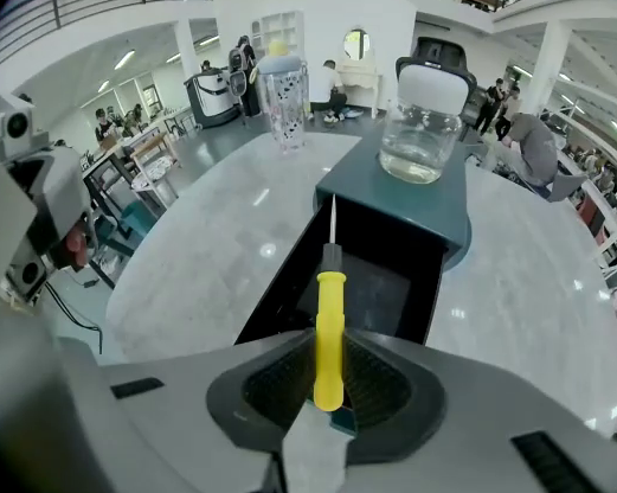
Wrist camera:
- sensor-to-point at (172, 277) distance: 24.6 cm.
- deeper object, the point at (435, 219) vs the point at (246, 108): The point at (246, 108).
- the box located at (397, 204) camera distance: 15.4 cm.
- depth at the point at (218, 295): 22.5 cm.
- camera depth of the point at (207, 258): 26.1 cm.
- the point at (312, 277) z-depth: 22.4 cm.
